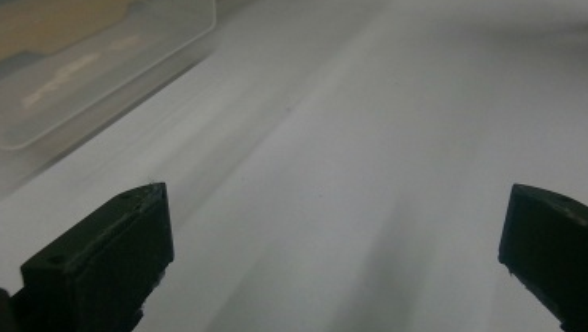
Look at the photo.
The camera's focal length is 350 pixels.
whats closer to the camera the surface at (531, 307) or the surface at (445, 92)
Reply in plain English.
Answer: The nearer one is the surface at (531, 307).
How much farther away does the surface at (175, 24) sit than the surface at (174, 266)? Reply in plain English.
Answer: Roughly 9.9 cm.
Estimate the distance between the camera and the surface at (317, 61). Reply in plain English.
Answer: Maybe 22.1 cm.
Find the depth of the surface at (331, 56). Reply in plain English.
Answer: Its depth is about 22.5 cm.
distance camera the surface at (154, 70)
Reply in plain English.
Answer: 20.0 cm.
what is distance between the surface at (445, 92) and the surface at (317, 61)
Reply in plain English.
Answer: About 8.3 cm.
